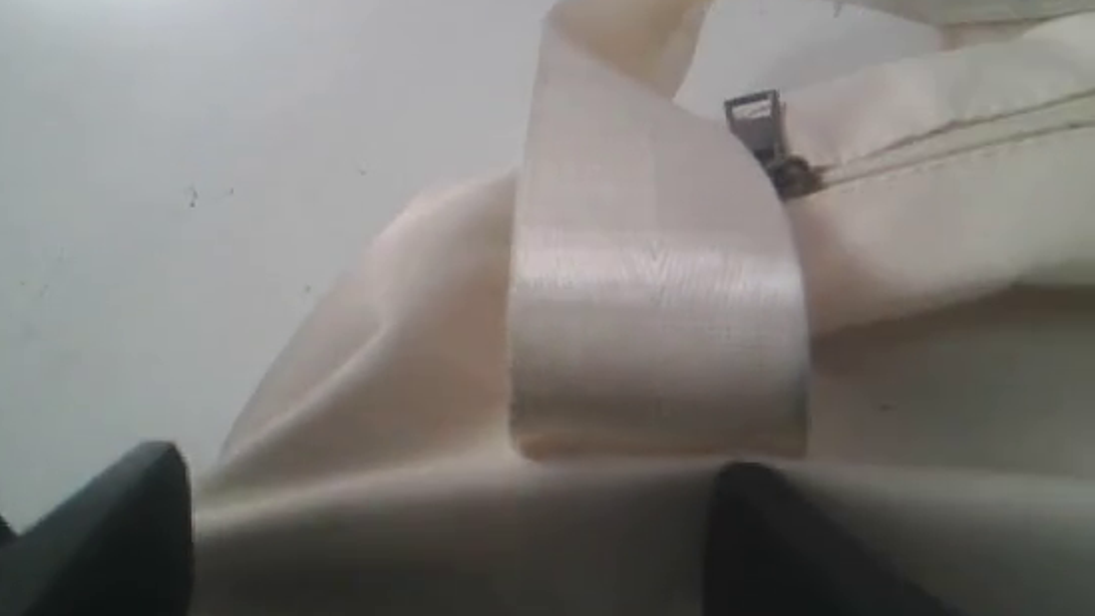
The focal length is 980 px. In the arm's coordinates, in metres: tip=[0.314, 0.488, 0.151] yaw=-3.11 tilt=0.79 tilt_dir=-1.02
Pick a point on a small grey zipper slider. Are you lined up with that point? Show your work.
Small grey zipper slider: pixel (756, 118)
Going straight down, the gripper lands at: (700, 558)
Gap right in the picture ≈ 0.031 m
Gap up in the picture ≈ 0.083 m
Picture right, in the arm's axes = (cos(yaw), sin(yaw)) = (cos(-3.11), sin(-3.11)) = (-1.000, -0.032)
Picture up, in the arm's axes = (-sin(yaw), cos(yaw)) = (0.032, -1.000)
Move = gap right * picture right + gap up * picture up = 0.031 * (-1.000, -0.032) + 0.083 * (0.032, -1.000) = (-0.028, -0.084) m
New position = tip + move = (0.314, 0.488) + (-0.028, -0.084) = (0.286, 0.404) m
Distance to move = sqrt((-0.028)^2 + (-0.084)^2) = 0.089 m
Lined up (within 0.02 m)? 0.089 >= 0.02, so no
